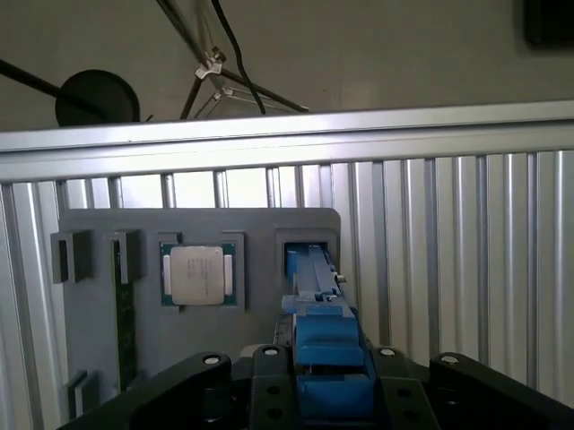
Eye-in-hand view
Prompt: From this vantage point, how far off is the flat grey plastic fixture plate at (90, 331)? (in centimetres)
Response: Approximately 26.3 centimetres.

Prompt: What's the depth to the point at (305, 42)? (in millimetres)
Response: Approximately 1064 millimetres.

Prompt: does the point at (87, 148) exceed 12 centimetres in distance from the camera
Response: Yes.

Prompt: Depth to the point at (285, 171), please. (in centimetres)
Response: Approximately 26.9 centimetres.

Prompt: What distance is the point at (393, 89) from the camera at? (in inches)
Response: Approximately 42.3 inches.

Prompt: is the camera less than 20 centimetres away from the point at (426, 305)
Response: No.

